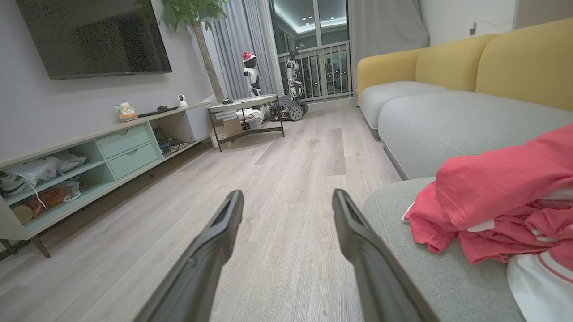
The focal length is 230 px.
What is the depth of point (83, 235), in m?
1.266
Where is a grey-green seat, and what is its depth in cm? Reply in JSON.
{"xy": [464, 290], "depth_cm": 26.0}
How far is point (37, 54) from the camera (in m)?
1.353
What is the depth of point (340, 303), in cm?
63.7
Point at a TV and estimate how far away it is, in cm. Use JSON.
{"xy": [96, 36], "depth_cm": 166.4}
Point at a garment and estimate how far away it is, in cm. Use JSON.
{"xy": [490, 186], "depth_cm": 24.8}
